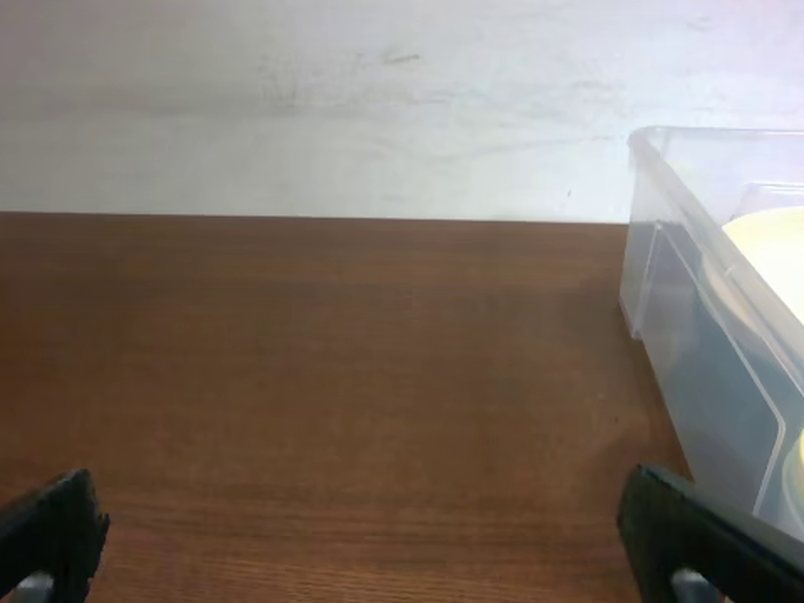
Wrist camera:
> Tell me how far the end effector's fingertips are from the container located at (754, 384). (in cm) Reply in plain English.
Roughly 20.6 cm.
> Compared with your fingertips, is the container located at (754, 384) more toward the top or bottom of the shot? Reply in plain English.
The container located at (754, 384) is nearer the top of the shot than the fingertips.
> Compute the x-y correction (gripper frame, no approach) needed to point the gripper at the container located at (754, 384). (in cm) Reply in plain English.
Move the gripper 16.1 cm to the right and 5.7 cm down.
